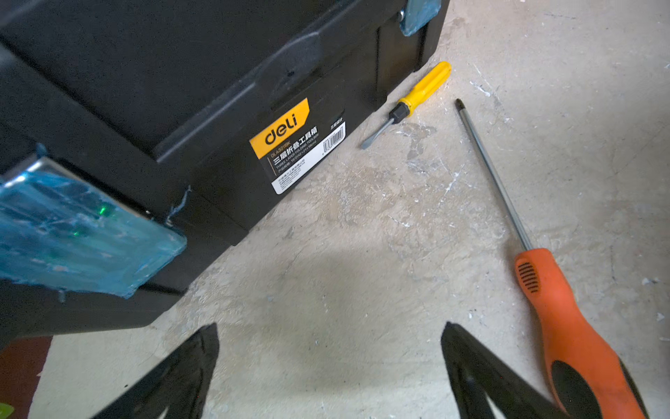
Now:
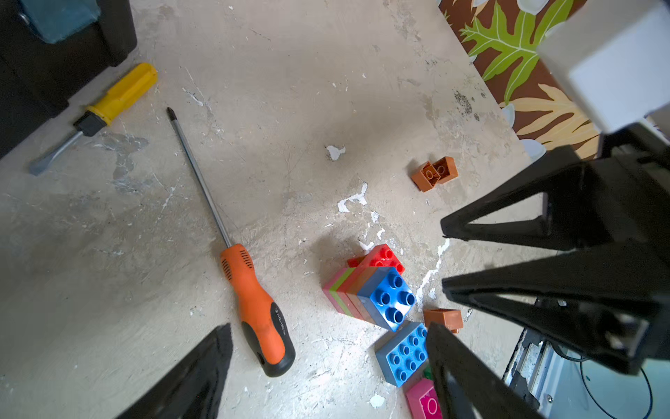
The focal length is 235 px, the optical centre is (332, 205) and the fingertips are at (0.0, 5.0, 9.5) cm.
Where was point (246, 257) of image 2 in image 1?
[559, 271]
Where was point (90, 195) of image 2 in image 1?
[390, 171]
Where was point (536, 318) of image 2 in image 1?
out of view
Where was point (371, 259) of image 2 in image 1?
out of view
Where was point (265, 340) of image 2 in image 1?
[614, 410]
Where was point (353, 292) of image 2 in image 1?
out of view
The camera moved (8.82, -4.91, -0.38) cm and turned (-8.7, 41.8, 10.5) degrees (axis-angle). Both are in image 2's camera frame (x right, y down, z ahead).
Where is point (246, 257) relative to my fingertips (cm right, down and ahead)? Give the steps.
Same point in image 1: (559, 271)
Lens distortion: small
Corrected for the turn = (559, 271) rotated by (8.7, -41.8, -10.5) degrees = (343, 203)
Disparity in x = 343 - 246 = 97 px
Pixels from centre = 343 - 332 = 11 px
Depth = (focal length * move right - pixels from centre * move ahead) / disparity = (235 * 8.82 - 11 * (-0.38)) / 97 = (2072.7 - (-4.18)) / 97 = 2076.88 / 97 = 21.4 cm
Right of the camera: about -7.8 cm
Down from the camera: about 4.4 cm
Offset = (right, down, depth) - fingertips = (-7.8, 4.4, 21.4) - (0.0, 5.0, 9.5) = (-7.8, -0.6, 11.9) cm
Between the fingers? no
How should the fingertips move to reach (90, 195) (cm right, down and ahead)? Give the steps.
Same point in image 1: (390, 171)
Lens distortion: small
Corrected for the turn = (390, 171) rotated by (8.7, -41.8, -10.5) degrees = (194, 132)
Disparity in x = 194 - 90 = 104 px
Pixels from centre = 194 - 332 = -138 px
Depth = (focal length * move right - pixels from centre * move ahead) / disparity = (235 * 8.82 - (-138) * (-0.38)) / 104 = (2072.7 - 52.44) / 104 = 2020.26 / 104 = 19.4 cm
Right of the camera = (x - centre x) * depth / focal length = (90 - 332) * 19.4 / 235 = -20.0 cm
Down from the camera = (y - centre y) * depth / focal length = (195 - 205) * 19.4 / 235 = -0.8 cm
Offset = (right, down, depth) - fingertips = (-20.0, -0.8, 19.4) - (0.0, 5.0, 9.5) = (-20.0, -5.8, 9.9) cm
Between the fingers? no
